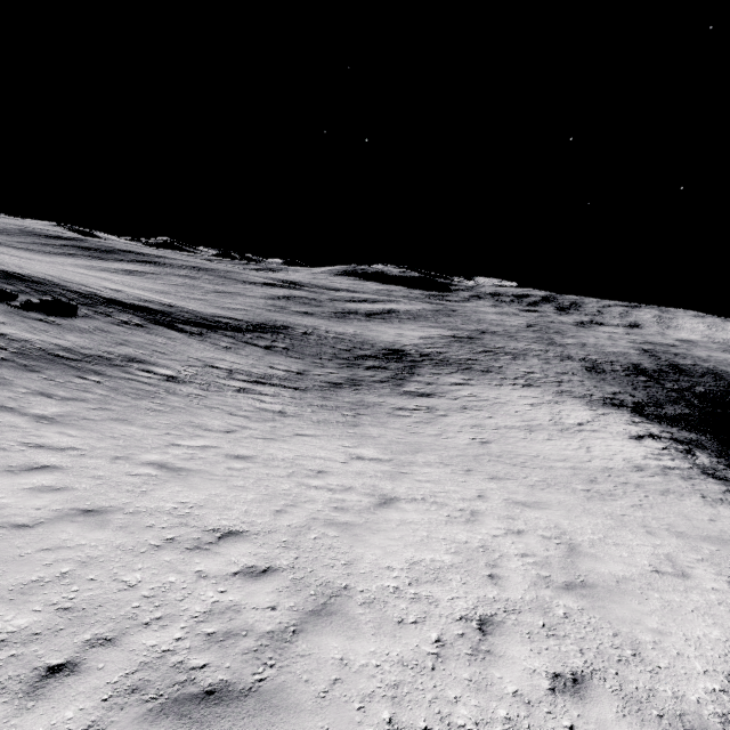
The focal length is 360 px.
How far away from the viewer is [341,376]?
27.5 metres

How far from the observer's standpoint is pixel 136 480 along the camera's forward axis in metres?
7.35

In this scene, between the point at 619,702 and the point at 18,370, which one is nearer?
the point at 619,702

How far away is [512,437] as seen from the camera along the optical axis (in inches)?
730

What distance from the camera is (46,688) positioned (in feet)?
10.2

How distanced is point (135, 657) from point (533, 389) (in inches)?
1282

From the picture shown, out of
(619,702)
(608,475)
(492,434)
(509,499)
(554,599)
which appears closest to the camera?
(619,702)

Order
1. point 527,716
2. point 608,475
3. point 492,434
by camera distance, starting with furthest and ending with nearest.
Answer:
point 492,434
point 608,475
point 527,716

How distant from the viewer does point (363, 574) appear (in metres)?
5.78

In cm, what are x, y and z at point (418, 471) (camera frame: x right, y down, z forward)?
(175, 351, 1202)

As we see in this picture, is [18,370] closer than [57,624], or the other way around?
[57,624]

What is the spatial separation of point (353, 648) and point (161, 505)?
14.1ft

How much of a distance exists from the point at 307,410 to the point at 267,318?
27.5 meters

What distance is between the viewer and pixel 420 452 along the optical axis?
14594 mm

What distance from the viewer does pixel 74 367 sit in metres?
14.7

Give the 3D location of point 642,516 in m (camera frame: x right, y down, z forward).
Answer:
(7.92, 4.31, 10.41)

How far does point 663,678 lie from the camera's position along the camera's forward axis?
455 centimetres

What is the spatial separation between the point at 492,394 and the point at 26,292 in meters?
32.8

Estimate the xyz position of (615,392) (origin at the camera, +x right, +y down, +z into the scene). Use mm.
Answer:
(23944, 2673, 34906)

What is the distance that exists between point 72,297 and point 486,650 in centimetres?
3282

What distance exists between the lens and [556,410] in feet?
84.2

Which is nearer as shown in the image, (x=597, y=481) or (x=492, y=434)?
(x=597, y=481)

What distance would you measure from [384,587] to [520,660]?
1.93 meters
